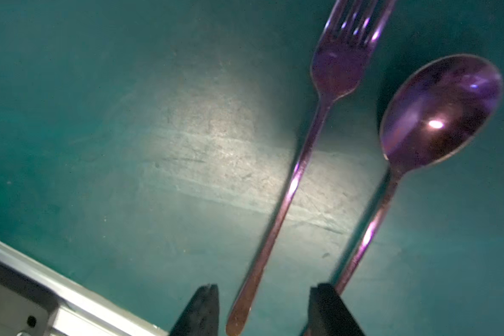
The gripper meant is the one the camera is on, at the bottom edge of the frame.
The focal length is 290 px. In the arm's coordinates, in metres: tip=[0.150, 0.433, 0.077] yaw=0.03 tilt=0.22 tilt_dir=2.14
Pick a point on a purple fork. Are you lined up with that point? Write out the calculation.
Purple fork: pixel (305, 149)
Where the gripper would land: (271, 215)
Gap right in the picture ≈ 0.017 m
Gap up in the picture ≈ 0.037 m
Picture right, in the arm's axes = (cos(yaw), sin(yaw)) = (cos(0.03), sin(0.03)) = (1.000, 0.030)
Picture up, in the arm's axes = (-sin(yaw), cos(yaw)) = (-0.030, 1.000)
Move = gap right × picture right + gap up × picture up = 0.017 × (1.000, 0.030) + 0.037 × (-0.030, 1.000) = (0.016, 0.038) m
New position = tip + move = (0.150, 0.433) + (0.016, 0.038) = (0.166, 0.471) m
Length of the move = √(0.016² + 0.038²) = 0.041 m
Lined up (within 0.02 m)? 0.041 ≥ 0.02, so no
